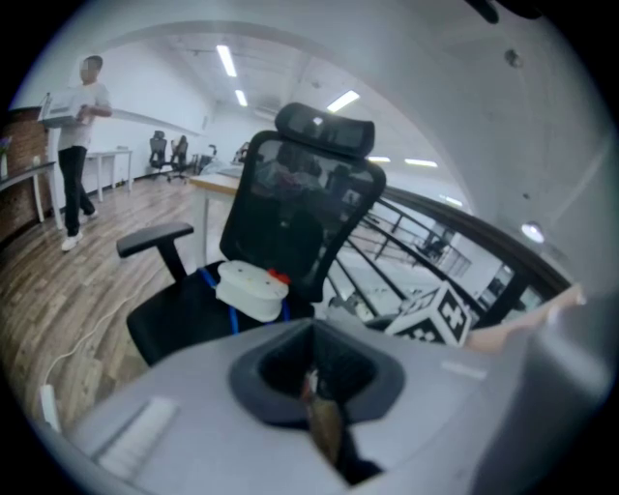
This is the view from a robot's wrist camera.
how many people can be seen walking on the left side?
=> just one
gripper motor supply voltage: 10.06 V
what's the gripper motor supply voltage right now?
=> 10.06 V
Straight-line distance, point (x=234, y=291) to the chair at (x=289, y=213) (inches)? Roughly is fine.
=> 12
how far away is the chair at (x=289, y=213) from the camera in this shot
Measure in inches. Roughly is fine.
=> 19
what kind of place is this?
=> an indoor office or workspace
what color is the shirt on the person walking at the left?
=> the shirt is white.
